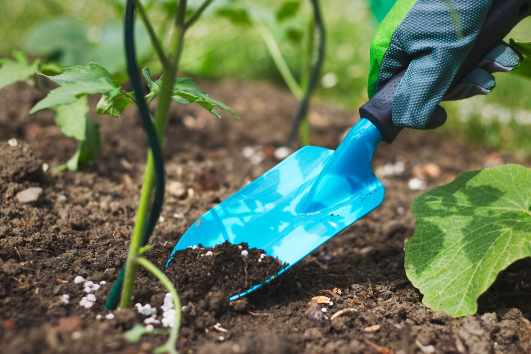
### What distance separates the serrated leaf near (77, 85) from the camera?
14.2 inches.

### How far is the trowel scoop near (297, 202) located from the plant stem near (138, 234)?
5.7 inches.

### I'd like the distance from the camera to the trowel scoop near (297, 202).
18.5 inches.

